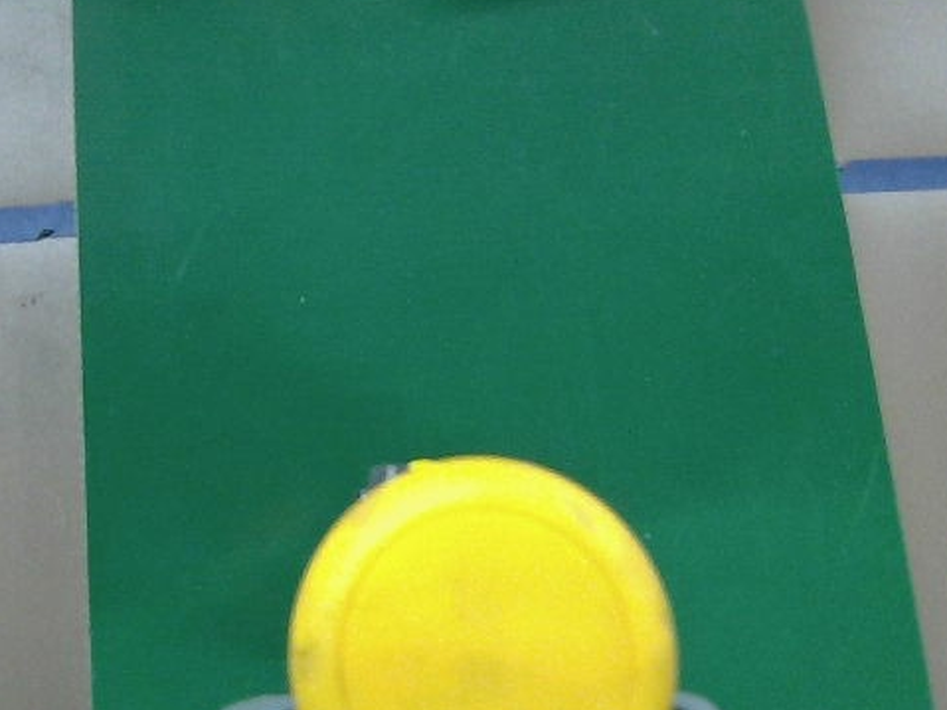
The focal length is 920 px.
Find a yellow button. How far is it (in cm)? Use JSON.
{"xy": [483, 639], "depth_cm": 10.8}
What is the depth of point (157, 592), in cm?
15.9
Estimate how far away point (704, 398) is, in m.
0.17
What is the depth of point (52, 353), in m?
0.24
